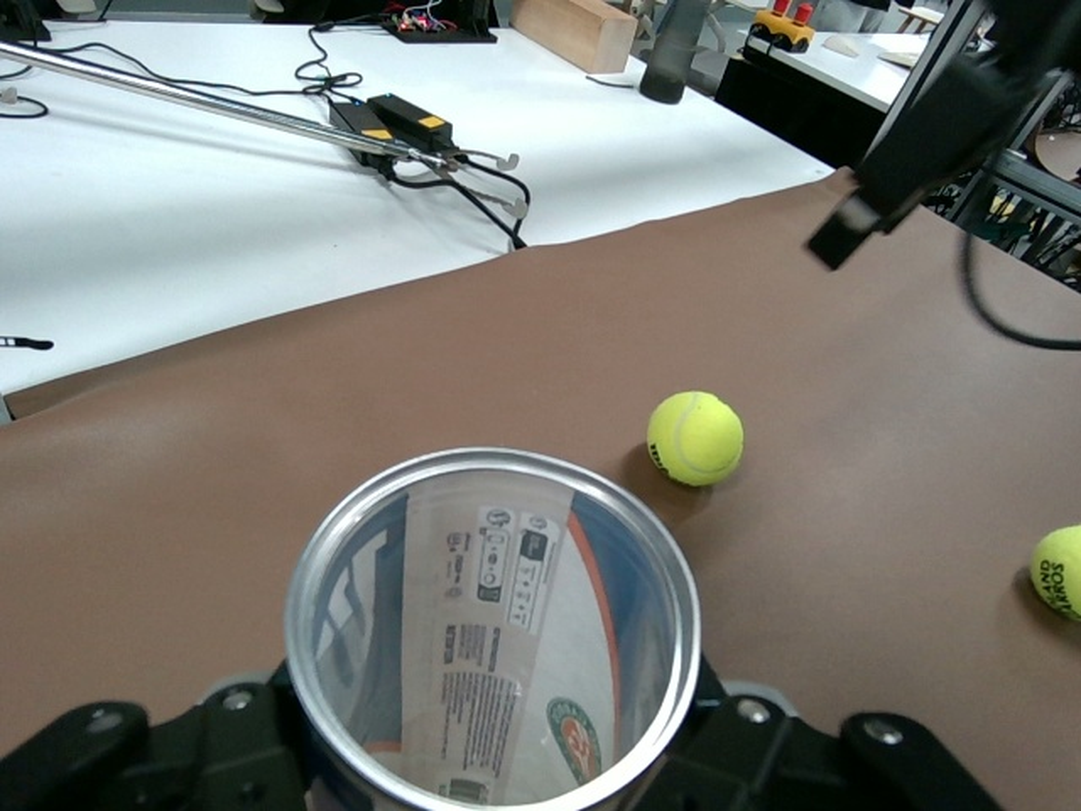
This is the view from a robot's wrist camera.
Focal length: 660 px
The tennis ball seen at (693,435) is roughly 65 mm across.
